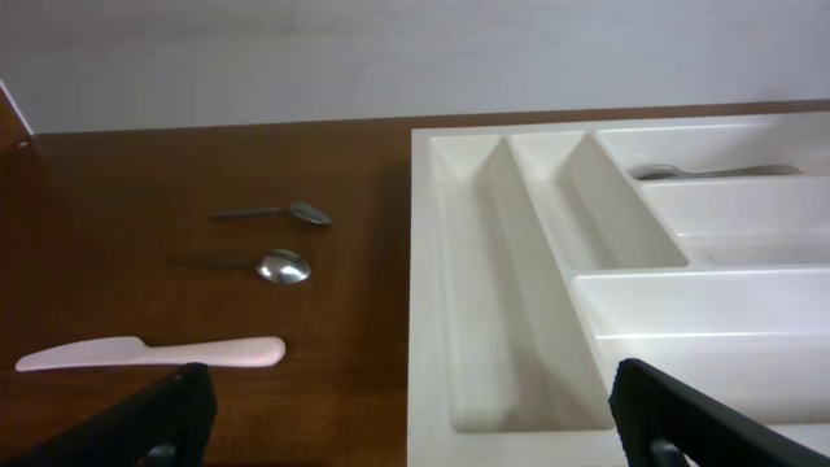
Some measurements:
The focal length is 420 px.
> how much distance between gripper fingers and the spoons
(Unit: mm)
318mm.
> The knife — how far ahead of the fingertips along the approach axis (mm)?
144mm.
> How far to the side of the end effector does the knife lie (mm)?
173mm left.
